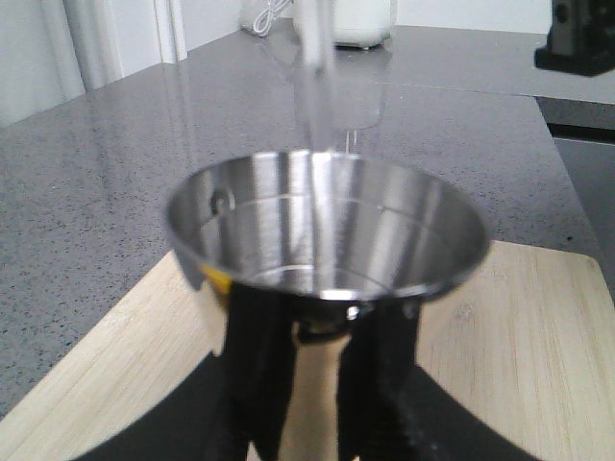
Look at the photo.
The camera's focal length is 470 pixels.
Give me the range from the camera to point (369, 252). Roughly is fine. Don't use digits. one hundred forty-eight millimetres
Distance of point (470, 220) relative to point (195, 132)? Roughly is fine. Don't use digits. four hundred eighty-nine millimetres
please estimate depth for point (242, 380)
Roughly is fine. Don't use digits. seventy-nine millimetres
Work out how far point (64, 159) is from the camera's viewpoint. Roughly is fine. Don't use digits. four hundred eighty-eight millimetres
Figure out whether point (470, 220) or point (362, 52) is nearer the camera. point (470, 220)
Could you estimate how far point (195, 132) is from the camera? Roughly is fine. Don't use digits. five hundred sixty-six millimetres
